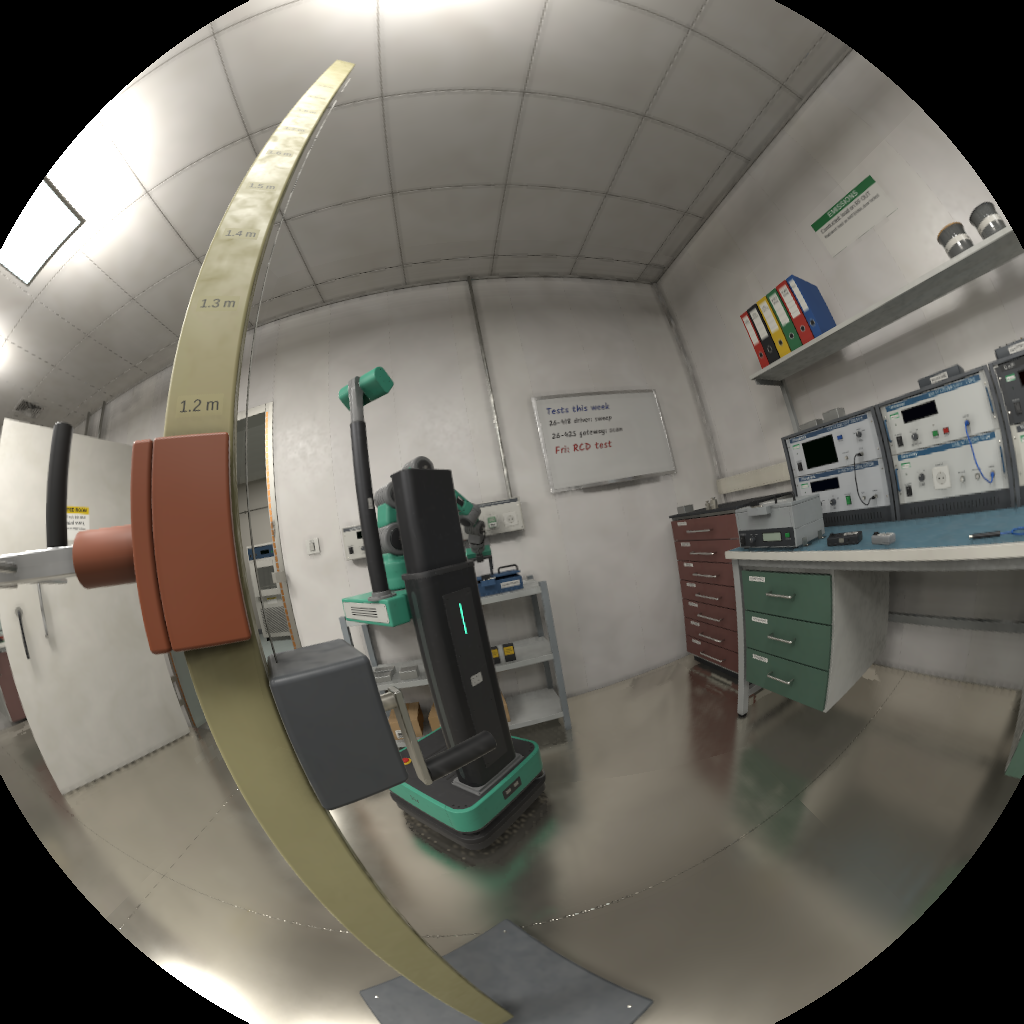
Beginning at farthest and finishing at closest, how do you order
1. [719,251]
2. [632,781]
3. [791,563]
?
[719,251]
[632,781]
[791,563]

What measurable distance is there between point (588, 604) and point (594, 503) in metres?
0.60

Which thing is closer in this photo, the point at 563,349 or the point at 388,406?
the point at 388,406

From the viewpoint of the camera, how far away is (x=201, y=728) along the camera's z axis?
146.9cm

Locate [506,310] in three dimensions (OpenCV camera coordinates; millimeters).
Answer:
(-37, -1357, 2066)

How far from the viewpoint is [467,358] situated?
6.545 feet

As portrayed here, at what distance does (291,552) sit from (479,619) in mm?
1389

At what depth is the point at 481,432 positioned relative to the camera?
196.6 centimetres

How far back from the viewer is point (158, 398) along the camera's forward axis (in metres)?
1.62

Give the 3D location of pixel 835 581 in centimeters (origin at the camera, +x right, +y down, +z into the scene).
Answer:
(103.9, 22.3, 75.3)

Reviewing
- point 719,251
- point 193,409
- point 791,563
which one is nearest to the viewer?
point 193,409

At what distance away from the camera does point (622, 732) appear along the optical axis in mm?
1395

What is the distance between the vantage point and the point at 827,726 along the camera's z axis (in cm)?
80.8

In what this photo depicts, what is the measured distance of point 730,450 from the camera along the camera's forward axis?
2030mm

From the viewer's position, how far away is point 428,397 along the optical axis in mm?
1939

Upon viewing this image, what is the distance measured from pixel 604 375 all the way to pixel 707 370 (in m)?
0.79

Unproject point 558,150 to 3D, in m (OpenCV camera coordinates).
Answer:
(0.233, -1.811, 1.045)

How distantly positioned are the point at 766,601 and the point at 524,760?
108.4cm

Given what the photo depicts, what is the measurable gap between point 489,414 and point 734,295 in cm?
177.9

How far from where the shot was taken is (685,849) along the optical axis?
0.60 m

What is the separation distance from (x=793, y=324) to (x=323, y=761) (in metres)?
1.89

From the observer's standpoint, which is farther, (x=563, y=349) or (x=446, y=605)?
(x=563, y=349)

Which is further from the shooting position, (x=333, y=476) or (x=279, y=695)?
(x=333, y=476)
